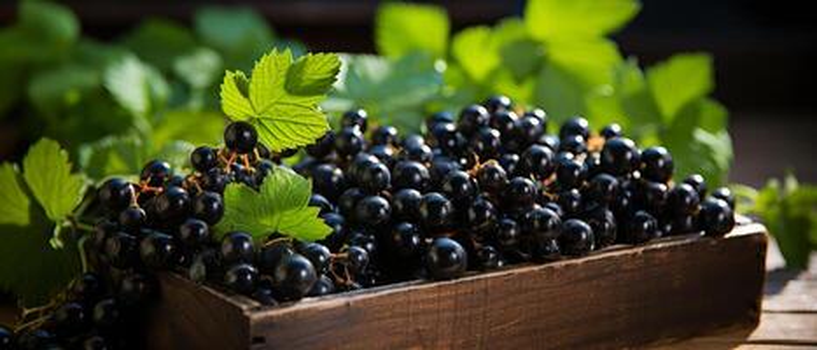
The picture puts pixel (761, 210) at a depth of 75.3 cm.
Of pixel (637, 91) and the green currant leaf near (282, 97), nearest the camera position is the green currant leaf near (282, 97).
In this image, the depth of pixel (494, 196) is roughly 58.0 cm.
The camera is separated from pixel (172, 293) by 54.9 cm.
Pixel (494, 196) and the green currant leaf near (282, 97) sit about 8.0 cm from each other.
